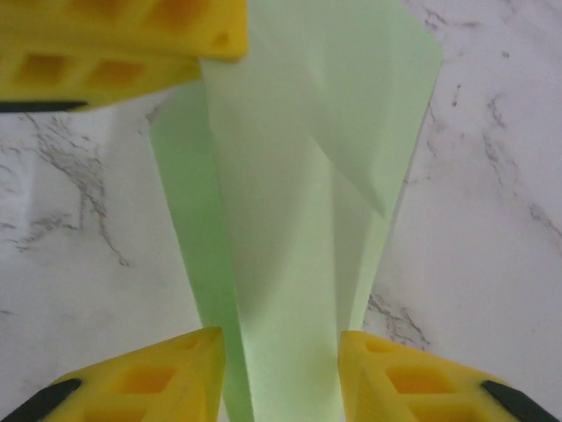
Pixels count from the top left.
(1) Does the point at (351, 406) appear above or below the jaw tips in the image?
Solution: below
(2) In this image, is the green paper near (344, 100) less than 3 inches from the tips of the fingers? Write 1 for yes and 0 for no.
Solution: 0
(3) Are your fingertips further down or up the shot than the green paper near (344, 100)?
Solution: down
